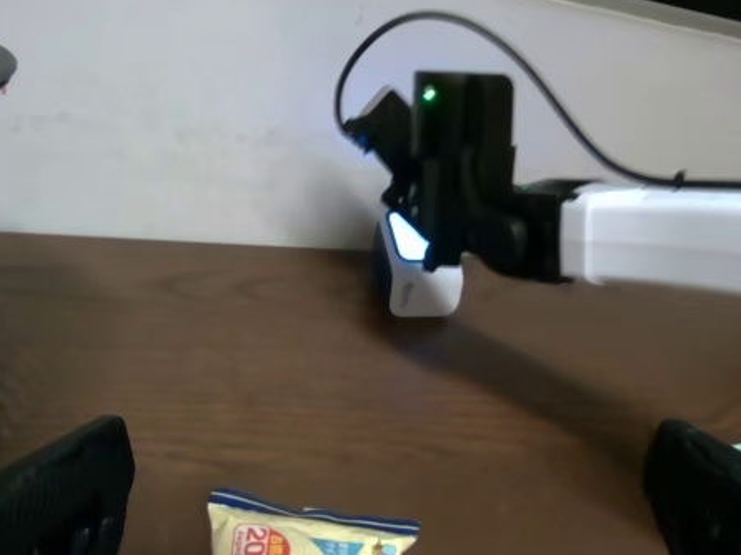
1. Which way is the snack bag at (x=257, y=529) from the fingertips, left or right, and how far, in millimeters?
left: 75 millimetres
2. Is the snack bag at (x=257, y=529) beyond where the jaws end up after a 60 millimetres advance along their pointing direction?
yes
